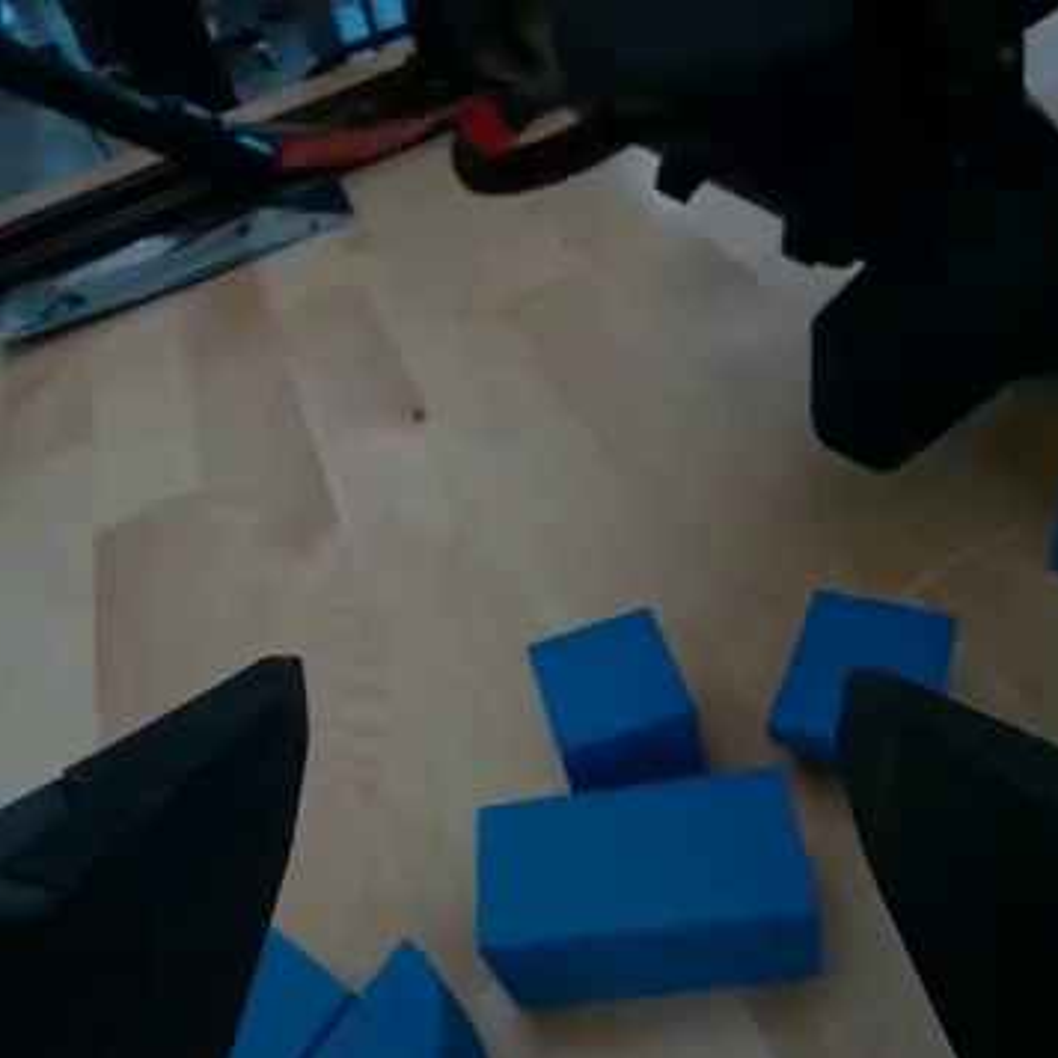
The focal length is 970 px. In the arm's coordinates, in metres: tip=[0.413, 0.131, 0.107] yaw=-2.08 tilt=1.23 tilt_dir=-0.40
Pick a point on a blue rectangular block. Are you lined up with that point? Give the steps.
Blue rectangular block: pixel (646, 881)
Where the gripper would land if it went straight down: (707, 1053)
Gap right in the image ≈ -0.003 m
Gap up in the image ≈ 0.019 m
Image right, in the arm's axes = (cos(yaw), sin(yaw)) = (cos(-2.08), sin(-2.08)) = (-0.487, -0.873)
Image up, in the arm's axes = (-sin(yaw), cos(yaw)) = (0.873, -0.487)
Move = gap right × image right + gap up × image up = -0.003 × (-0.487, -0.873) + 0.019 × (0.873, -0.487) = (0.018, -0.007) m
Goal = tip + move = (0.413, 0.131) + (0.018, -0.007) = (0.431, 0.124) m
Length of the move = √(0.018² + (-0.007)²) = 0.019 m
Lined up (within 0.02 m)? 0.019 < 0.02, so yes
